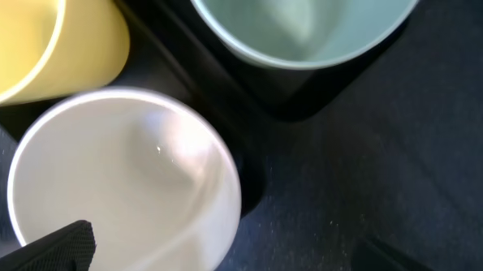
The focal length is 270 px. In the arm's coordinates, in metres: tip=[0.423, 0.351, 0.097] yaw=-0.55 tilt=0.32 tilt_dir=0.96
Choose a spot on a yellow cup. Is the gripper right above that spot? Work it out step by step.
Yellow cup: at (29, 49)
Going straight down, the gripper lands at: (221, 176)
Gap right in the picture ~ -0.110 m
Gap up in the picture ~ 0.074 m
Picture right, in the arm's axes = (cos(yaw), sin(yaw)) = (cos(-0.55), sin(-0.55)) = (0.853, -0.523)
Picture up, in the arm's axes = (-sin(yaw), cos(yaw)) = (0.523, 0.853)
Move = gap right * picture right + gap up * picture up = -0.110 * (0.853, -0.523) + 0.074 * (0.523, 0.853) = (-0.055, 0.121) m
New position = tip + move = (0.423, 0.351) + (-0.055, 0.121) = (0.368, 0.472) m
Length of the move = sqrt((-0.055)**2 + 0.121**2) = 0.133 m
Lined up (within 0.02 m)? 0.133 >= 0.02, so no
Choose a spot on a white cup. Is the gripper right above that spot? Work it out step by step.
White cup: at (126, 187)
Going straight down, the gripper lands at: (221, 176)
Gap right in the picture ~ -0.057 m
Gap up in the picture ~ -0.003 m
Picture right, in the arm's axes = (cos(yaw), sin(yaw)) = (cos(-0.55), sin(-0.55)) = (0.853, -0.523)
Picture up, in the arm's axes = (-sin(yaw), cos(yaw)) = (0.523, 0.853)
Move = gap right * picture right + gap up * picture up = -0.057 * (0.853, -0.523) + (-0.003) * (0.523, 0.853) = (-0.050, 0.027) m
New position = tip + move = (0.423, 0.351) + (-0.050, 0.027) = (0.373, 0.378) m
Length of the move = sqrt((-0.050)**2 + 0.027**2) = 0.057 m
Lined up (within 0.02 m)? 0.057 >= 0.02, so no
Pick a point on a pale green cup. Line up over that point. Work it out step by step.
Pale green cup: at (304, 32)
Going straight down, the gripper lands at: (221, 176)
Gap right in the picture ~ 0.047 m
Gap up in the picture ~ 0.088 m
Picture right, in the arm's axes = (cos(yaw), sin(yaw)) = (cos(-0.55), sin(-0.55)) = (0.853, -0.523)
Picture up, in the arm's axes = (-sin(yaw), cos(yaw)) = (0.523, 0.853)
Move = gap right * picture right + gap up * picture up = 0.047 * (0.853, -0.523) + 0.088 * (0.523, 0.853) = (0.086, 0.050) m
New position = tip + move = (0.423, 0.351) + (0.086, 0.050) = (0.509, 0.401) m
Length of the move = sqrt(0.086**2 + 0.050**2) = 0.099 m
Already lined up (within 0.02 m)? 0.099 >= 0.02, so no
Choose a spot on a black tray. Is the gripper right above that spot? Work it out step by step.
Black tray: at (289, 102)
Going straight down, the gripper lands at: (221, 176)
Gap right in the picture ~ 0.041 m
Gap up in the picture ~ 0.048 m
Picture right, in the arm's axes = (cos(yaw), sin(yaw)) = (cos(-0.55), sin(-0.55)) = (0.853, -0.523)
Picture up, in the arm's axes = (-sin(yaw), cos(yaw)) = (0.523, 0.853)
Move = gap right * picture right + gap up * picture up = 0.041 * (0.853, -0.523) + 0.048 * (0.523, 0.853) = (0.060, 0.020) m
New position = tip + move = (0.423, 0.351) + (0.060, 0.020) = (0.483, 0.371) m
Length of the move = sqrt(0.060**2 + 0.020**2) = 0.063 m
Lined up (within 0.02 m)? 0.063 >= 0.02, so no
